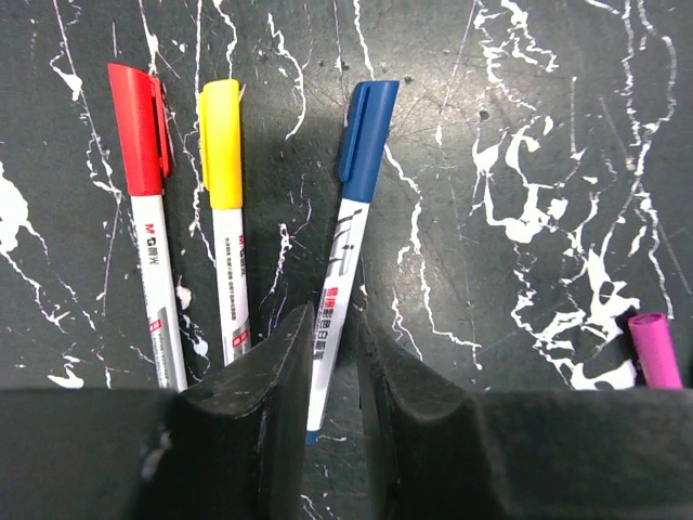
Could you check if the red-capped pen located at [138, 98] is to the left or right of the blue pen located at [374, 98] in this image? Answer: Left.
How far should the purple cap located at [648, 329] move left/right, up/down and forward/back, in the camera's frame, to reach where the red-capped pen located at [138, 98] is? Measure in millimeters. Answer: Left 181 millimetres, up 78 millimetres, back 23 millimetres.
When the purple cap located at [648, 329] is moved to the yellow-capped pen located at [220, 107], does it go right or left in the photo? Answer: Left.
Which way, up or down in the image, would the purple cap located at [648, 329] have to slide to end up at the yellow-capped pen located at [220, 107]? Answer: Up.
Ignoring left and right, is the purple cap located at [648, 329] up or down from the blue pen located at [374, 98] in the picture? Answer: Down.
